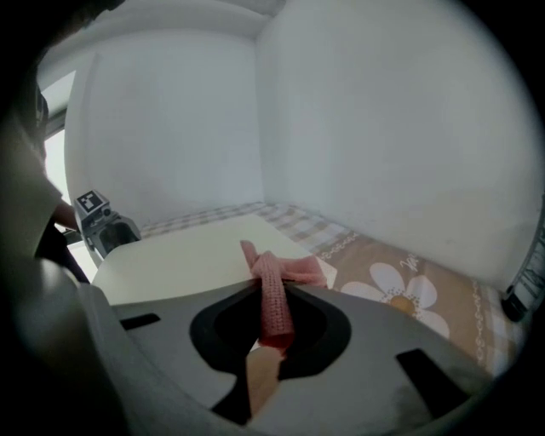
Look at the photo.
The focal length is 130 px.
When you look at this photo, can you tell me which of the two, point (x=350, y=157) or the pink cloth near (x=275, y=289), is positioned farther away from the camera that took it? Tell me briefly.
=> point (x=350, y=157)
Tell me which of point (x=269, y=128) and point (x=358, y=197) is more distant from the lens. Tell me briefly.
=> Probably point (x=269, y=128).
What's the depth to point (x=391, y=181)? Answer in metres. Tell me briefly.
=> Roughly 0.232 metres from the viewpoint.
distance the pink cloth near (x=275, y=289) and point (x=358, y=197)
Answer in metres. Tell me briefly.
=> 0.343 metres or so.
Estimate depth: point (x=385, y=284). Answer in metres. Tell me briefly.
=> It's 0.150 metres away.
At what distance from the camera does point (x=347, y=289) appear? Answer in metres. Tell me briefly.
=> About 0.161 metres from the camera.
